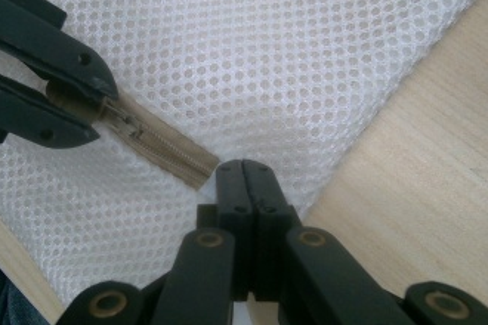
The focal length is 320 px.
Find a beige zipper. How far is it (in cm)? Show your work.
Pixel: (157, 141)
Edge pixels: (124, 139), (143, 107)
Apparent size = sqrt((143 - 124)**2 + (139 - 107)**2) = 37 px
Actual size ~ 1.3 cm
Depth = focal length * actual size / apparent size = 320 * 1.3 / 37 = 11.2 cm
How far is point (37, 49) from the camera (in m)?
0.07
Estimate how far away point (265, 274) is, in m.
0.07
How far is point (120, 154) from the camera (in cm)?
11.2
